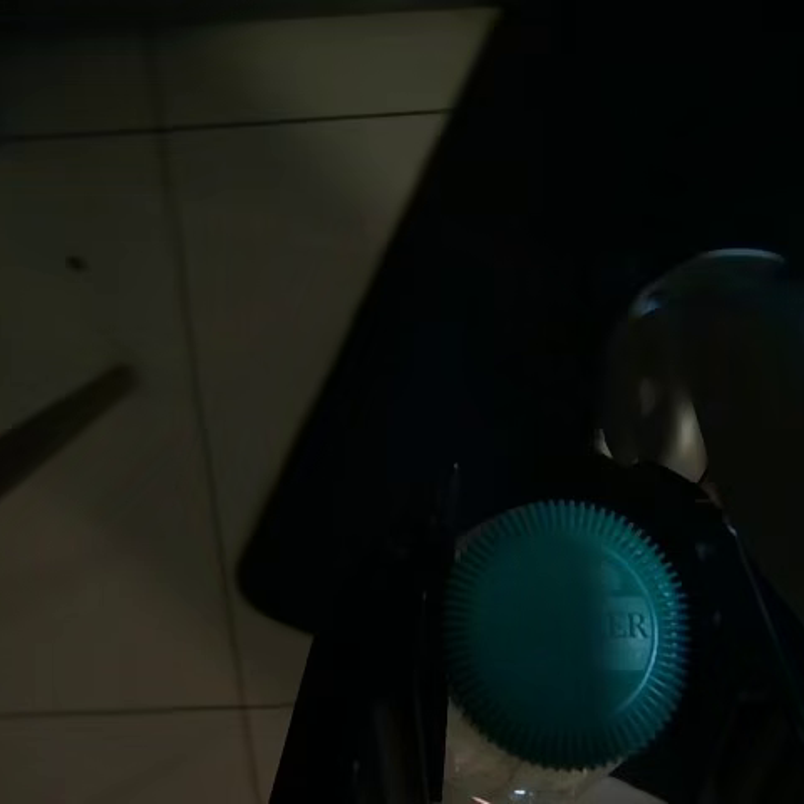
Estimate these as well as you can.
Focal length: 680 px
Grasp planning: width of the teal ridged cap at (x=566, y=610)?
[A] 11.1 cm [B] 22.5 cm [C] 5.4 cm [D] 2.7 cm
[D] 2.7 cm
